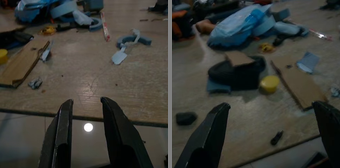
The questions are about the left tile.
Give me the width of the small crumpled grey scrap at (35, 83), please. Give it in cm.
It measures about 1.9 cm.
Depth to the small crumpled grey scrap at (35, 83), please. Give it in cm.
Close to 20.0 cm.
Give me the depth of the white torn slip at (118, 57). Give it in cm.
The depth is 24.0 cm.
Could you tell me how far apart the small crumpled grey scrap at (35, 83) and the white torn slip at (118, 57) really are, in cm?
14.2 cm or so.
